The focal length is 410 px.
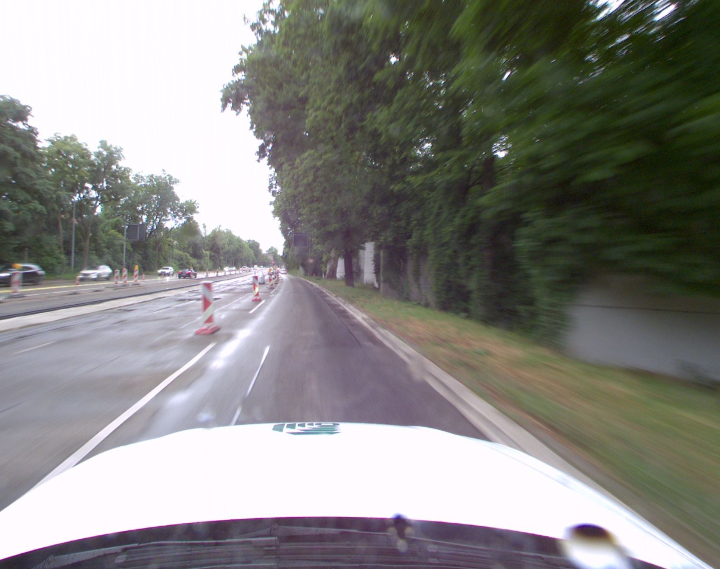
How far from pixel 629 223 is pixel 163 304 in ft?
54.3

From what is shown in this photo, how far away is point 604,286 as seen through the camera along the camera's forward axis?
25.4 feet

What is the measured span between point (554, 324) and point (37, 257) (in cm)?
4564

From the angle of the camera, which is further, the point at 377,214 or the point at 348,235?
the point at 348,235

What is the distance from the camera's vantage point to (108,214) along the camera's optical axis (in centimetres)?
5809

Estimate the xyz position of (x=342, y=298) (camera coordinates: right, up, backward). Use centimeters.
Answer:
(-93, -62, -1874)

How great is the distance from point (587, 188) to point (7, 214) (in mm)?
37783

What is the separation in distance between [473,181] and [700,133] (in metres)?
16.7

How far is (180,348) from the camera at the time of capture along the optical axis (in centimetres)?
765

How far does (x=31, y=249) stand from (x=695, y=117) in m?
50.1

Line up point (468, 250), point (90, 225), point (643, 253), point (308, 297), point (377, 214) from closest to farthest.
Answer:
point (643, 253) < point (468, 250) < point (377, 214) < point (308, 297) < point (90, 225)

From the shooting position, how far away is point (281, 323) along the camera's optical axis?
37.2 feet

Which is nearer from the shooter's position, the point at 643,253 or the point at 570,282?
the point at 643,253

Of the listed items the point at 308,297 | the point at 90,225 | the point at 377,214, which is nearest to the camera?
the point at 377,214

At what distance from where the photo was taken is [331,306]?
53.8 feet

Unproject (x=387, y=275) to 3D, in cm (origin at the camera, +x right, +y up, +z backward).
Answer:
(149, 56, -2571)

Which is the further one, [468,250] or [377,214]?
[377,214]

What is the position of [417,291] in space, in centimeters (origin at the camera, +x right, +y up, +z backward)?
(265, -32, -2103)

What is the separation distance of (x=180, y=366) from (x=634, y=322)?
7.56 m

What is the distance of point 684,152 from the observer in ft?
20.4

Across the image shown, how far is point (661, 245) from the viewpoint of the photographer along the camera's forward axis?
6.72 metres

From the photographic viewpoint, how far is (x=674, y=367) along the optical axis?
24.7ft

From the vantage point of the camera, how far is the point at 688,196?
6040mm
